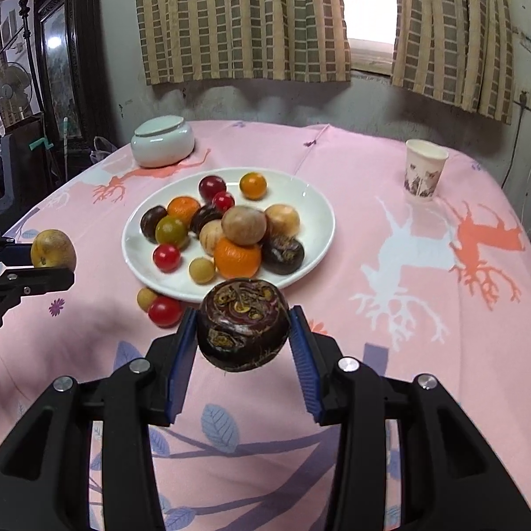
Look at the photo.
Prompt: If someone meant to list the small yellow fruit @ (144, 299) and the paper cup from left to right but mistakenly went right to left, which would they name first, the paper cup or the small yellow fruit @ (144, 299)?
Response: the paper cup

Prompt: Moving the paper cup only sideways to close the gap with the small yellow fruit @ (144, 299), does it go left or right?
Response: left

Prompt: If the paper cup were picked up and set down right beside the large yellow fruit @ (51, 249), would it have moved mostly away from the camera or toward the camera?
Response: toward the camera

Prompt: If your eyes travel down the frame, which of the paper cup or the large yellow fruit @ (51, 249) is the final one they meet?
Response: the large yellow fruit

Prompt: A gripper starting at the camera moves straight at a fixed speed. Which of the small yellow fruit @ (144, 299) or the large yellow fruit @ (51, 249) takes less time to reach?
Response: the large yellow fruit

